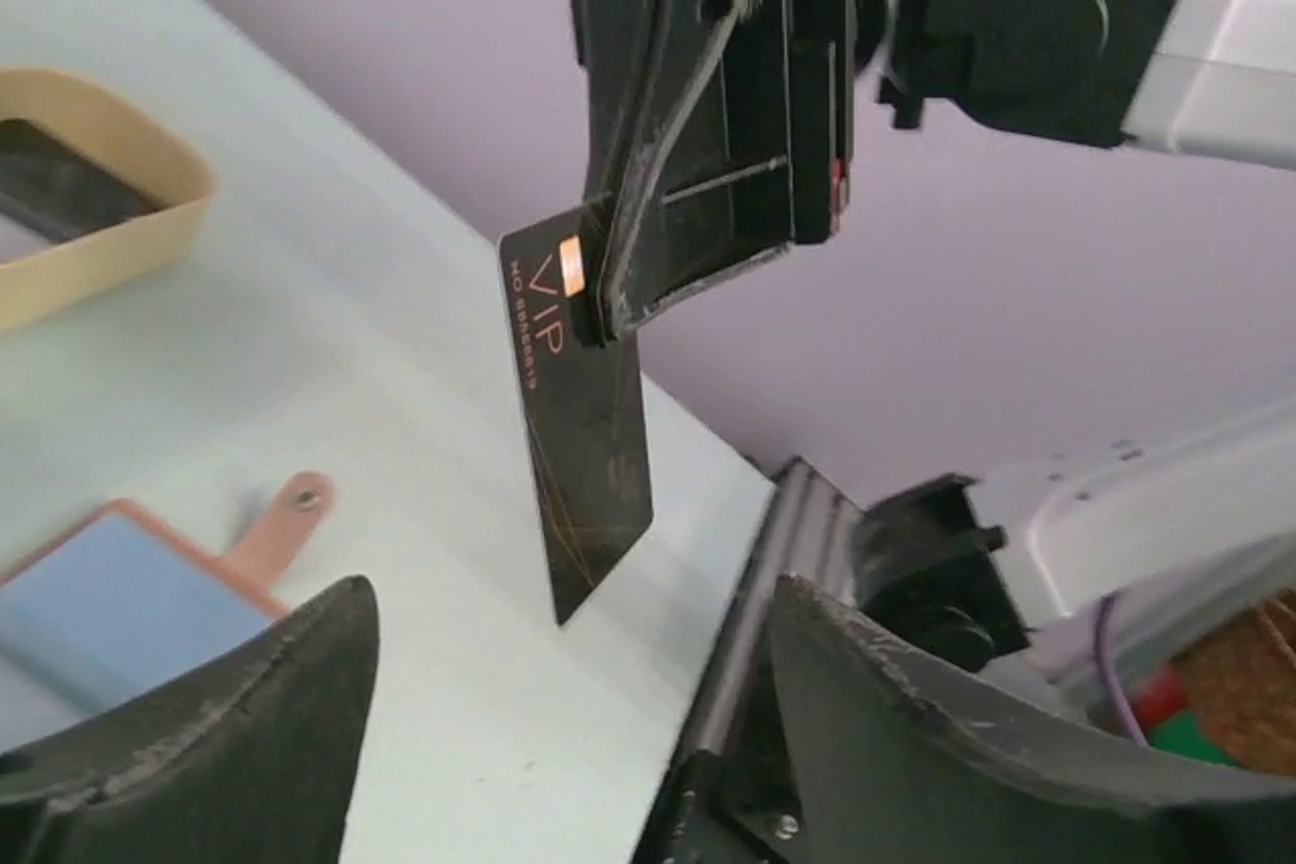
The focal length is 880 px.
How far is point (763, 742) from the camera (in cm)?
43.8
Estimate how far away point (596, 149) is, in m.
0.20
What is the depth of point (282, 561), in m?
0.35
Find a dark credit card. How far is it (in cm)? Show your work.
Location: (581, 396)
Endpoints: (554, 217), (610, 571)
Apparent size = √((610 − 554)² + (571 − 217)²) = 358 px
Physical size ≈ 8.1 cm
Depth = focal length × physical size ÷ apparent size = 880 × 8.1 ÷ 358 = 19.9 cm
